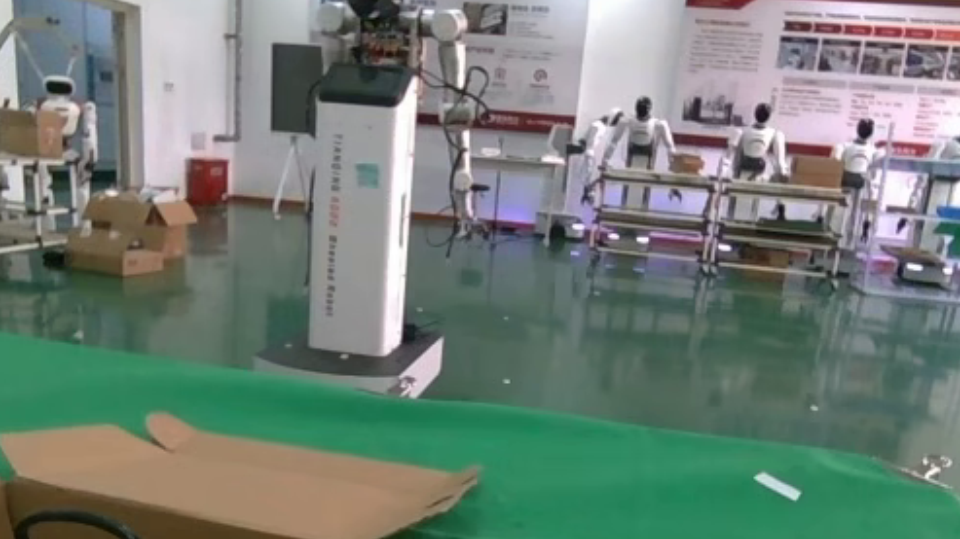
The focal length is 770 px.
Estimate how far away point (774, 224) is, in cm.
586.4
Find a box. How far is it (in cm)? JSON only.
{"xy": [812, 170], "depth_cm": 582.3}
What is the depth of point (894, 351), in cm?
426.0
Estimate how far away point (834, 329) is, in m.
4.582
